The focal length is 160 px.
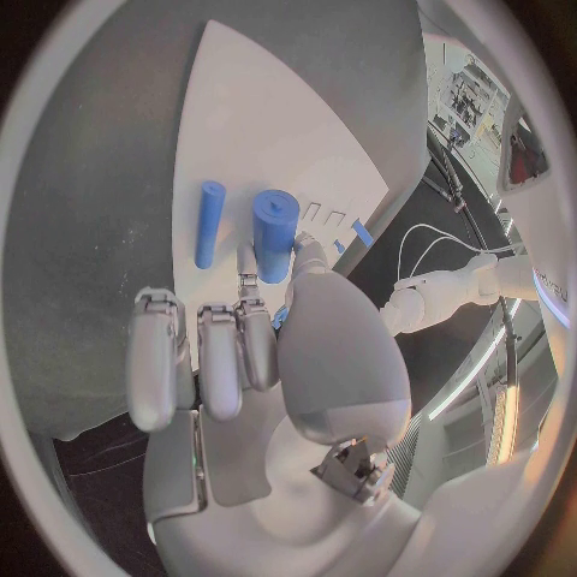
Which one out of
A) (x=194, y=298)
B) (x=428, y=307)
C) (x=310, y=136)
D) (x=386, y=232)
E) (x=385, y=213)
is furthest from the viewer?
(x=386, y=232)

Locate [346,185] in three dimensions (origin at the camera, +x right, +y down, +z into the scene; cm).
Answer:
(8.0, -10.2, 17.9)

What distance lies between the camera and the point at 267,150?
0.09m

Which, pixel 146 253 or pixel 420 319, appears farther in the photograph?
pixel 420 319

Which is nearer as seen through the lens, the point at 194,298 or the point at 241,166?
the point at 241,166

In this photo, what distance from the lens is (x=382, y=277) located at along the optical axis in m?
0.69

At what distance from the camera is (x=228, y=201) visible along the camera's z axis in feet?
0.34

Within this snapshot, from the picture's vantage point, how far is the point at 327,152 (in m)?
0.12

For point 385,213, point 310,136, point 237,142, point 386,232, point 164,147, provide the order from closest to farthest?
1. point 164,147
2. point 237,142
3. point 310,136
4. point 385,213
5. point 386,232

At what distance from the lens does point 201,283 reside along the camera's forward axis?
0.461 ft

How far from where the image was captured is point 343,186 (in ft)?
0.58

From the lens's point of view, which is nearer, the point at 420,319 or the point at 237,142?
the point at 237,142

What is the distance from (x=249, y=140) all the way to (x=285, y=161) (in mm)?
35

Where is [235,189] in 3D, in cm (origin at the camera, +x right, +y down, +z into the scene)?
(-3.2, -5.3, 9.9)

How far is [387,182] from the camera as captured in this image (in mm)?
258

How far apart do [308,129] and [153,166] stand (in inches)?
4.03

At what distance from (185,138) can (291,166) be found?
79mm

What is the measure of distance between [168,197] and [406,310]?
444mm

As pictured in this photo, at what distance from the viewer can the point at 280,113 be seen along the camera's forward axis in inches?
3.05

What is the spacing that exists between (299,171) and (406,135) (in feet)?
0.79

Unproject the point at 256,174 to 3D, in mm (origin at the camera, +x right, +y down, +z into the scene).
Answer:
(-18, -62, 101)

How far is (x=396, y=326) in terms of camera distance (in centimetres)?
32.9

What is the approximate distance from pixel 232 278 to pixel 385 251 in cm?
73.9
